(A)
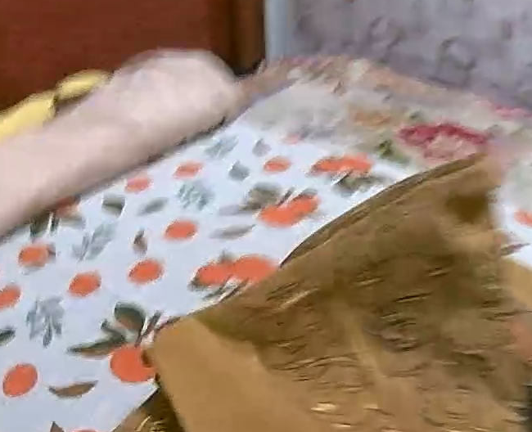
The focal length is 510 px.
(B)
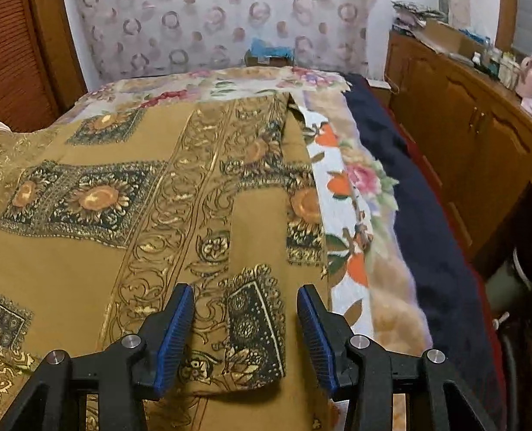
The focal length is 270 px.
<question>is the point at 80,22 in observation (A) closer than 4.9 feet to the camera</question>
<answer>yep</answer>
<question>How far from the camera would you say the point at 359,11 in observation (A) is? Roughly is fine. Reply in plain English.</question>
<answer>I'd estimate 7 feet.</answer>
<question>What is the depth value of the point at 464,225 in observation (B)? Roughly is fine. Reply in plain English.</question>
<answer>About 3 feet.</answer>
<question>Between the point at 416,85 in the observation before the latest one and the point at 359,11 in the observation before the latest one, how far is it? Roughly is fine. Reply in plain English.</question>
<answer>I'd say 3 feet.</answer>
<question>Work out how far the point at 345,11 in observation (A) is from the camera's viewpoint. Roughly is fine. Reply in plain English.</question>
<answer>About 7 feet from the camera.</answer>
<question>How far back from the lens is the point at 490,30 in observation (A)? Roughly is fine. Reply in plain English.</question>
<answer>Depth: 6 feet.</answer>
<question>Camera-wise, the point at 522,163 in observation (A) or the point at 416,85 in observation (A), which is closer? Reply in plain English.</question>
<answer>The point at 522,163 in observation (A) is in front.</answer>
